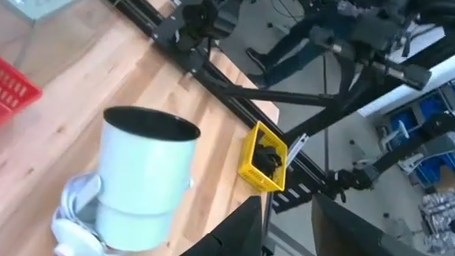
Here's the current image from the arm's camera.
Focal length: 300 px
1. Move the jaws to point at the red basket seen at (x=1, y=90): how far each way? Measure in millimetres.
345 mm to the left / 1 mm up.
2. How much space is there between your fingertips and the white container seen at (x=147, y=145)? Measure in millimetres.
232 mm.
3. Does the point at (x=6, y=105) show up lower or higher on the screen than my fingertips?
Higher.
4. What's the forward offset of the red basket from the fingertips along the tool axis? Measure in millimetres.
280 mm.
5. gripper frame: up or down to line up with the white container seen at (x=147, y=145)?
Down.
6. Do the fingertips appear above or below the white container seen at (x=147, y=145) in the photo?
Below.
